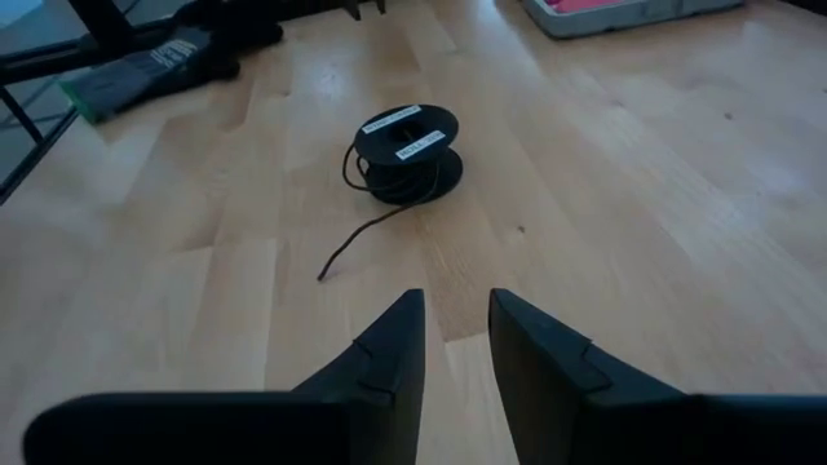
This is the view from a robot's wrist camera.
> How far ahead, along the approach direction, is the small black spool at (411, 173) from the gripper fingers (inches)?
The small black spool at (411, 173) is 6.1 in ahead.
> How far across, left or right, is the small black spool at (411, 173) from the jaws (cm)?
About 1.5 cm to the left, I think.
